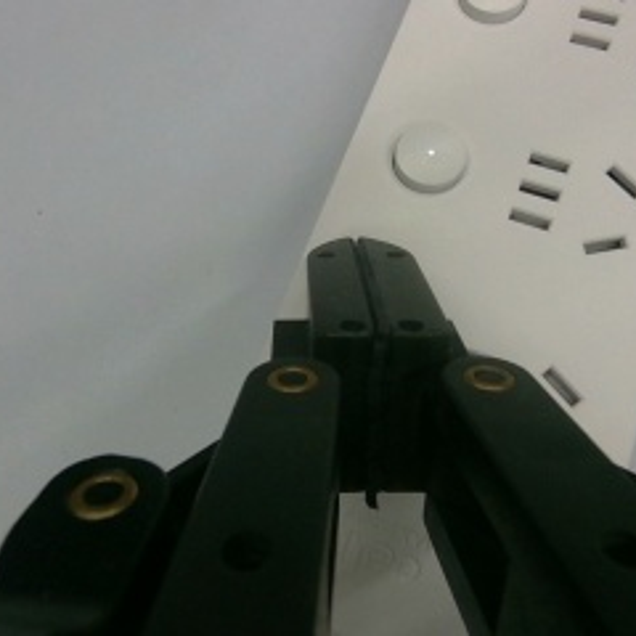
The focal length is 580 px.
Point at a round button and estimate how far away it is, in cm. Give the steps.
Pixel: (430, 152)
Opposite edges: (404, 133), (454, 184)
Apparent span = sqrt((454 - 404)^2 + (184 - 133)^2) = 71 px
Actual span ≈ 1.6 cm
Distance from the camera = focal length * actual span / apparent span = 580 * 1.6 / 71 = 13.1 cm
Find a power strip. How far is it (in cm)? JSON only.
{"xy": [523, 168], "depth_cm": 11.9}
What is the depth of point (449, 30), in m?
0.130
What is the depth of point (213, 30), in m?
0.176
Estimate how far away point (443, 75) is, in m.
0.127
